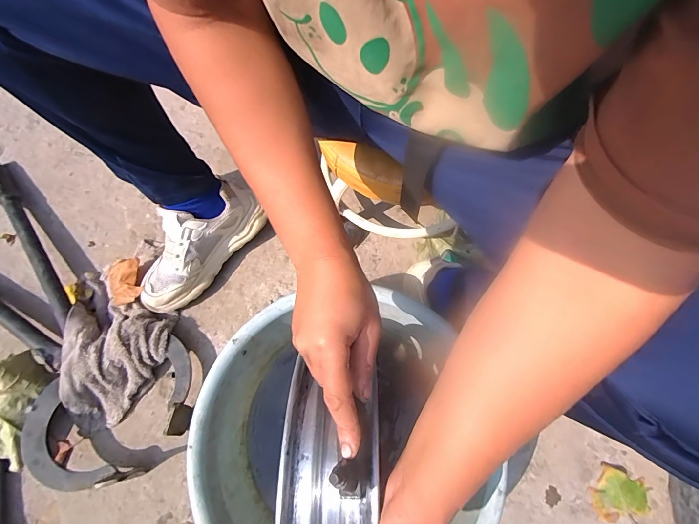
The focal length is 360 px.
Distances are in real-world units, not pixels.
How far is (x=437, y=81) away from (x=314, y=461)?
0.310 metres

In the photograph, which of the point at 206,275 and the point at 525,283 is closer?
the point at 525,283

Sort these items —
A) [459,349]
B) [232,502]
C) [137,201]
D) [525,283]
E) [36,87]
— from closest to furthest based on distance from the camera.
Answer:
[525,283], [459,349], [36,87], [232,502], [137,201]

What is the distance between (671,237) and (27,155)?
101.6 cm

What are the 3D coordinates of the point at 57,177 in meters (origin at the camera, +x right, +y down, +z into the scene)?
(-0.588, -0.171, 0.713)

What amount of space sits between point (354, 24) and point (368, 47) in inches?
0.71

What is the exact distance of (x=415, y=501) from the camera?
0.265 meters

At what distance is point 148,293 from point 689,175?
649mm

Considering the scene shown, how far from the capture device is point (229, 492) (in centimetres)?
45.6

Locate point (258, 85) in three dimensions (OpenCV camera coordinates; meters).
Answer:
(-0.068, -0.132, 0.261)

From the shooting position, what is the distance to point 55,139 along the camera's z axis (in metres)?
0.743

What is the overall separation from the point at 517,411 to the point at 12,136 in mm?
1041

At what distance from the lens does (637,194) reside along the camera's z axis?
16.4 cm

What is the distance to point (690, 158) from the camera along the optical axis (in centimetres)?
14.5

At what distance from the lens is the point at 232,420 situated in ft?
1.620

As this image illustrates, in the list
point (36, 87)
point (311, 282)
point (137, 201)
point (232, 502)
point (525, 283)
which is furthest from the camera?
point (137, 201)

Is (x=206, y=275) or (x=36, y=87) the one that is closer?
(x=36, y=87)

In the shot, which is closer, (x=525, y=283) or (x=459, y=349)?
(x=525, y=283)

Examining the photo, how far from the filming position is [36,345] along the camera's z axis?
1.832 feet

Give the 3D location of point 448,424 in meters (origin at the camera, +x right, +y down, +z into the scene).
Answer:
(0.070, 0.115, 0.259)

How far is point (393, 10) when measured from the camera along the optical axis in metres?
0.199

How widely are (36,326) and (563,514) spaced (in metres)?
0.867

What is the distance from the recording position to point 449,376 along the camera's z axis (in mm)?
270
